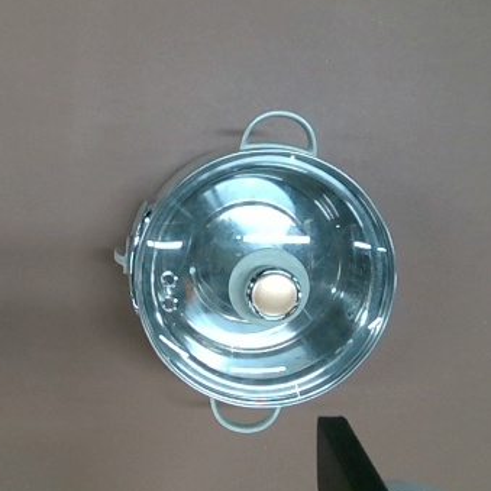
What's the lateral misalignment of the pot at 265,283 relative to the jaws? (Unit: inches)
right by 3.0 inches

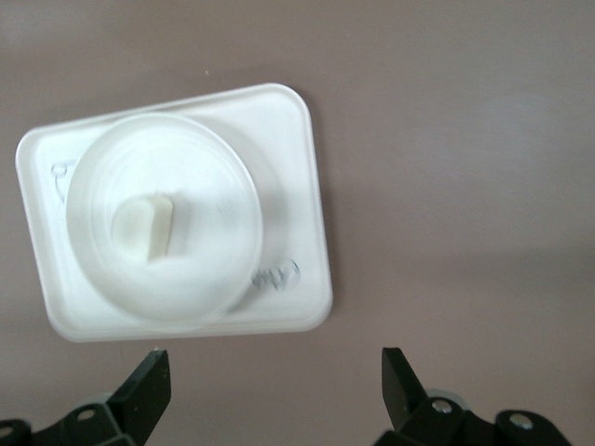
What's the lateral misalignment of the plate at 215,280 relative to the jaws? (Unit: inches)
left by 2.7 inches

